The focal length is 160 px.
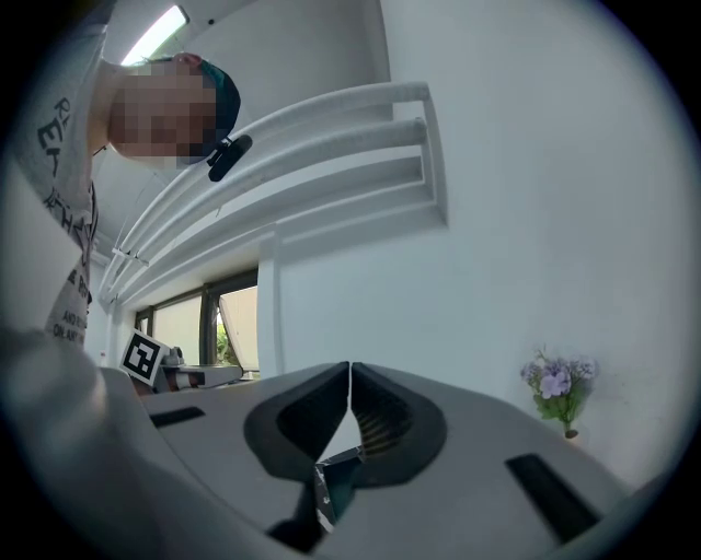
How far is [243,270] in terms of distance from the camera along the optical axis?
120.0 centimetres

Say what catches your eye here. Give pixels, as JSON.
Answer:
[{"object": "long lamp", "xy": [154, 36]}, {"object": "ceiling", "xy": [312, 60]}]

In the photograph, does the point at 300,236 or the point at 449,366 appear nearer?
the point at 449,366

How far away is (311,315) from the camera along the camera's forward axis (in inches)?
29.82

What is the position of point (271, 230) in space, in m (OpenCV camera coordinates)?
(-0.500, -0.309, 0.929)

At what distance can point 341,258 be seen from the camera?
2.694 feet

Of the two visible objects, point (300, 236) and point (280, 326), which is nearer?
point (280, 326)

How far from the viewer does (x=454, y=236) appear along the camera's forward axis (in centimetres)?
73.4

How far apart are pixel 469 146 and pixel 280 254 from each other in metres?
1.009

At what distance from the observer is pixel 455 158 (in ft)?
1.671

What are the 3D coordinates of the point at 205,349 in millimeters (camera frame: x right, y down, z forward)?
(-1264, 594, 1075)

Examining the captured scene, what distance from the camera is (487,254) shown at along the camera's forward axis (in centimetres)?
49.6

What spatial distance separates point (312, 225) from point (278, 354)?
28.36 inches

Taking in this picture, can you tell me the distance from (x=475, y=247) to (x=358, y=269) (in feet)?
1.708

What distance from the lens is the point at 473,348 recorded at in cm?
57.1

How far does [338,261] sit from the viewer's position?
32.17 inches

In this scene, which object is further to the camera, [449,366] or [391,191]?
[391,191]

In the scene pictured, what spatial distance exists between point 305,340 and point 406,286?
1.738ft
